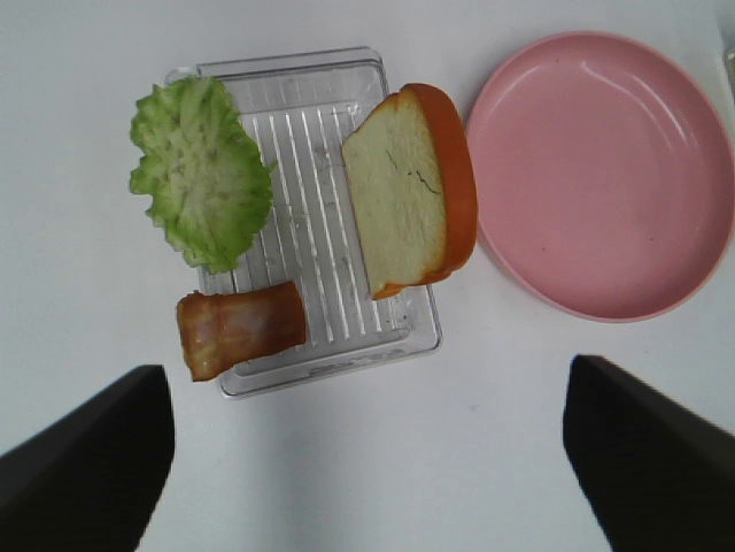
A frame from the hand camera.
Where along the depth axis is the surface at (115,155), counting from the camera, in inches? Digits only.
14.6
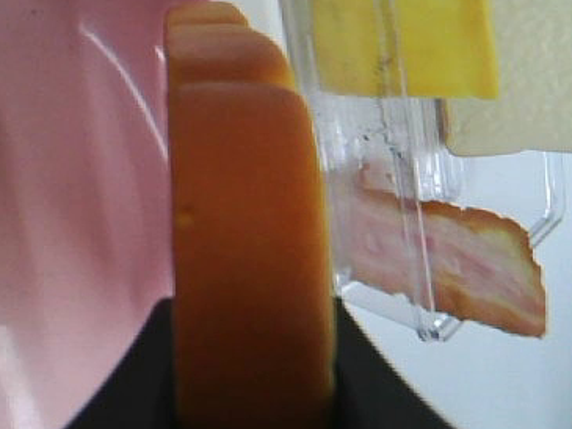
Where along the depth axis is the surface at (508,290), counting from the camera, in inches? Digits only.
10.4
